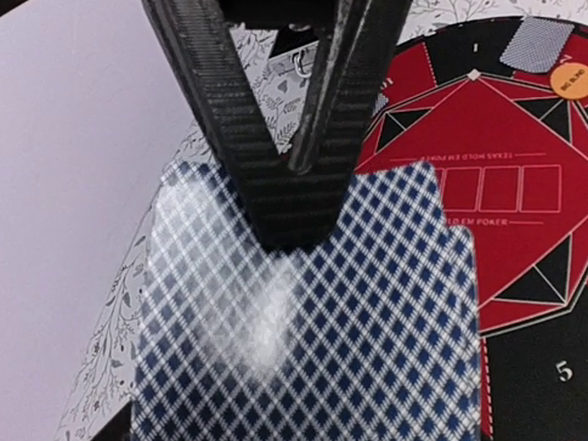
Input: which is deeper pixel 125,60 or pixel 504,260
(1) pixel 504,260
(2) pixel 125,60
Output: 2
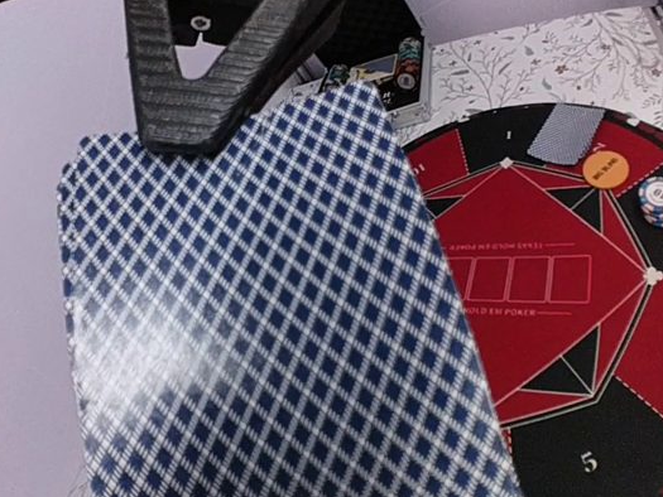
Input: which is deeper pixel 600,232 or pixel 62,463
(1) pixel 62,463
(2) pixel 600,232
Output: 1
